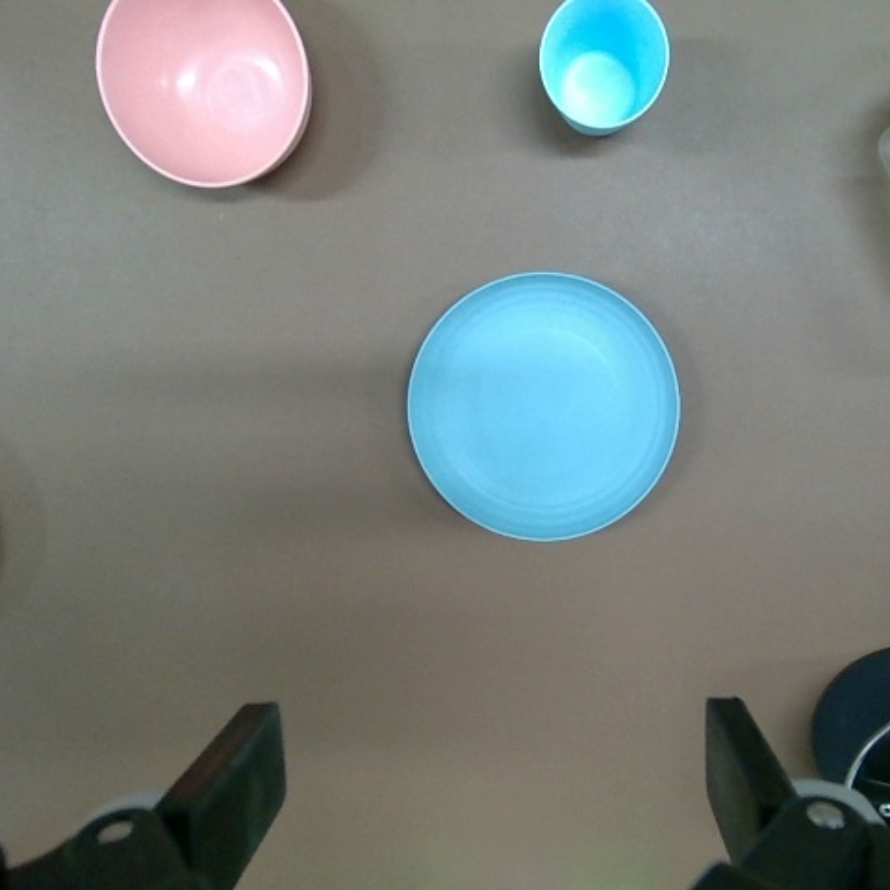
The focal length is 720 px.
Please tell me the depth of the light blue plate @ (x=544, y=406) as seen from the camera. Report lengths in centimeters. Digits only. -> 54.2
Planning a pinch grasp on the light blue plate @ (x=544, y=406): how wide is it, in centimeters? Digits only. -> 20.4
